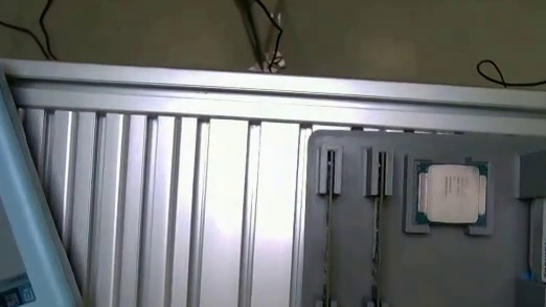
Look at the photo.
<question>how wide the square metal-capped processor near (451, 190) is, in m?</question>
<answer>I'd put it at 0.049 m.</answer>
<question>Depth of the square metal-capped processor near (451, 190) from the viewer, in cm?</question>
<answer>Looks like 29.5 cm.</answer>
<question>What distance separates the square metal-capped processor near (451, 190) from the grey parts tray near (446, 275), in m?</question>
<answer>That's roughly 0.064 m.</answer>
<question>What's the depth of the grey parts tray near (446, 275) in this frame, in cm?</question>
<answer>30.6 cm or so.</answer>
